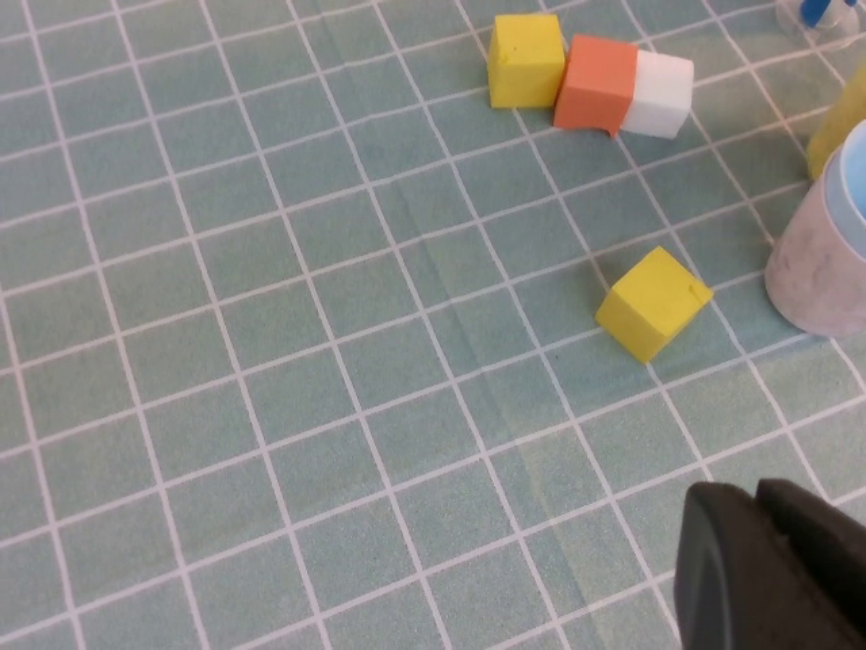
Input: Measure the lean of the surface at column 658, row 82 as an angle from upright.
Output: About 83°
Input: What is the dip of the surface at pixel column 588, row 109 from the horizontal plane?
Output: About 87°
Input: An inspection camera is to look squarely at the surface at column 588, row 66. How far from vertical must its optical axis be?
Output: About 6°
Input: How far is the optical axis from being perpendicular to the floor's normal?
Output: About 65°
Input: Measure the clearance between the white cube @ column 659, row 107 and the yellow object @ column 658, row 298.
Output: About 9.3 cm
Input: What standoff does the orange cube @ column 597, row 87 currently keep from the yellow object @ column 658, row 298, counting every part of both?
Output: About 8.9 cm
